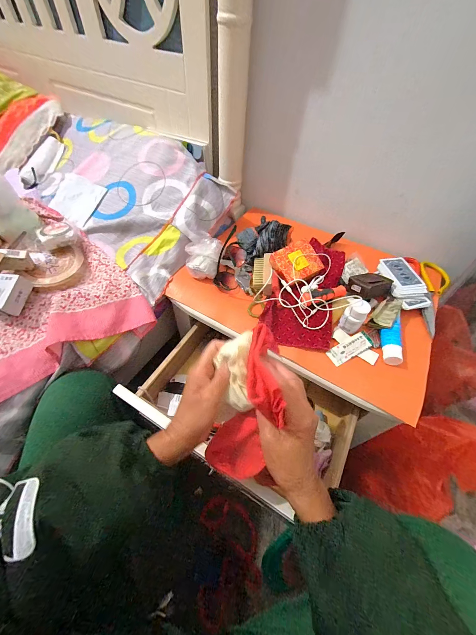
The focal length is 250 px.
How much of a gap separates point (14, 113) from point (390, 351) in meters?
1.050

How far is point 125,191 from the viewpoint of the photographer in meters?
0.573

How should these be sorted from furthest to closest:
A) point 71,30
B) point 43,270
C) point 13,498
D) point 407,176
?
1. point 71,30
2. point 407,176
3. point 43,270
4. point 13,498

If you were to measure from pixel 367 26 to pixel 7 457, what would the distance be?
35.26 inches

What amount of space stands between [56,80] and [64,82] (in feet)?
0.081

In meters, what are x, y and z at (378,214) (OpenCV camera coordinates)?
(0.324, -0.237, 0.573)

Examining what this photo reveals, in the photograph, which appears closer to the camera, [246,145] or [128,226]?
[128,226]

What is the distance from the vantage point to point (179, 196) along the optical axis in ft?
1.831

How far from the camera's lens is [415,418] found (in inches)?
15.00

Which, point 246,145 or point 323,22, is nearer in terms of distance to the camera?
point 323,22

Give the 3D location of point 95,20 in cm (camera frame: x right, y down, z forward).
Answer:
(-33.6, -70.0, 58.6)

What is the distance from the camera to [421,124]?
465 mm

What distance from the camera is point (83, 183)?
1.971 feet

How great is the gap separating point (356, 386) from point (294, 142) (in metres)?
0.547

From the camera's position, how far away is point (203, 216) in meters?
0.566

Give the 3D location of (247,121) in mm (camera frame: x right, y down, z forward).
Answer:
(21, -447, 568)

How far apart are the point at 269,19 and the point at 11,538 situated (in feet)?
2.642

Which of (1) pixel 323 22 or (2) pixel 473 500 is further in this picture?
(2) pixel 473 500

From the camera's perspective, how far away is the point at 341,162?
55.6 centimetres

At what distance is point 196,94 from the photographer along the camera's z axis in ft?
1.842

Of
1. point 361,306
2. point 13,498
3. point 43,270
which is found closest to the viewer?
point 13,498

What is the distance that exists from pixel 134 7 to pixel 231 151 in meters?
0.333

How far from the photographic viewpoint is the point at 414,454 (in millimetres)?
534
